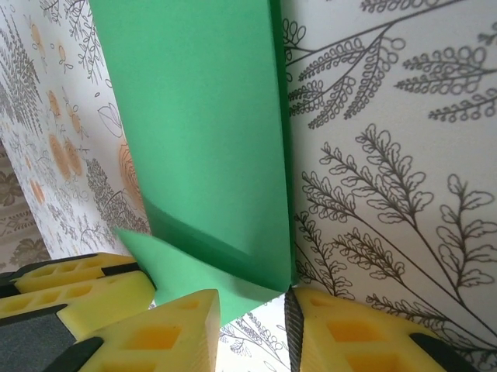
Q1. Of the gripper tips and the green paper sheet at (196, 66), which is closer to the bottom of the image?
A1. The gripper tips.

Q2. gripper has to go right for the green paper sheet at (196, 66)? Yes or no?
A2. No.

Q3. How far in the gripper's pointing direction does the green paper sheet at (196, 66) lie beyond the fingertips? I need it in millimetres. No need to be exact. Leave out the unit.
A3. 22

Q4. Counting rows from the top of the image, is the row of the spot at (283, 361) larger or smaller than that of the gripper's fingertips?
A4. Larger.

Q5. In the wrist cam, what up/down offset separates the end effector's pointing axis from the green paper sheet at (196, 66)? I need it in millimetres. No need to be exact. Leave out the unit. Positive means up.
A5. 66

